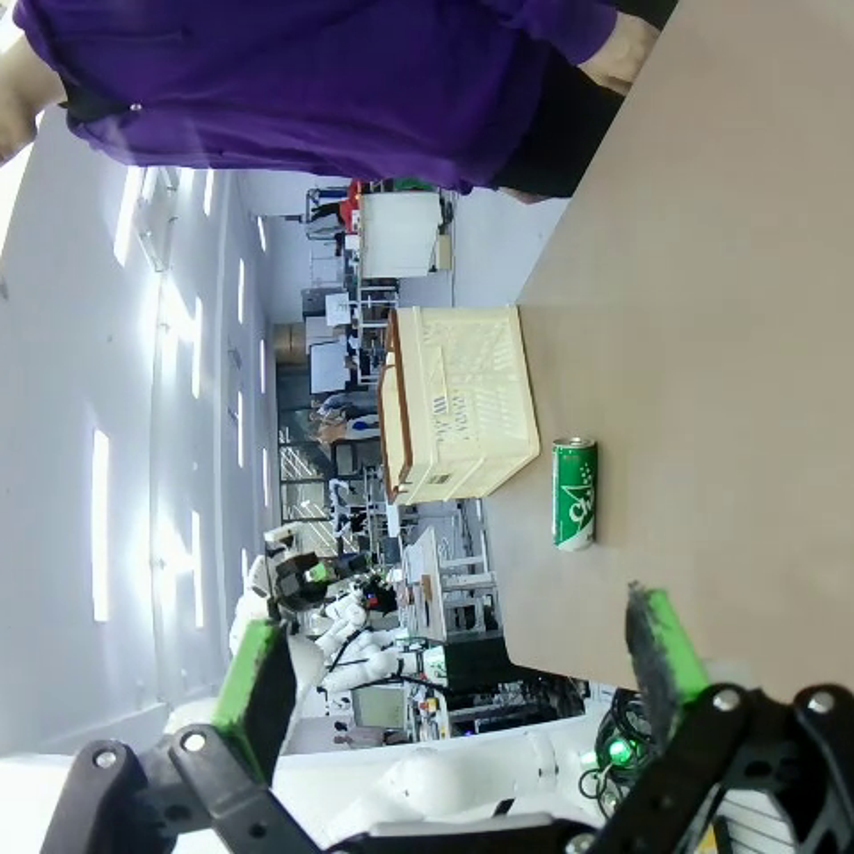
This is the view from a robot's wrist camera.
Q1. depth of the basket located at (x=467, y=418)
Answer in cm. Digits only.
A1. 95.3

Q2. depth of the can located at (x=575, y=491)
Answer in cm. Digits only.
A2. 77.2

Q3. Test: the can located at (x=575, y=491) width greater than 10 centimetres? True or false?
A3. false

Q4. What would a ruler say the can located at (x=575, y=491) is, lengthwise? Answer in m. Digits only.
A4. 0.141

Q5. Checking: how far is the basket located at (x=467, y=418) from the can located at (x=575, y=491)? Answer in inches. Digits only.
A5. 9.6

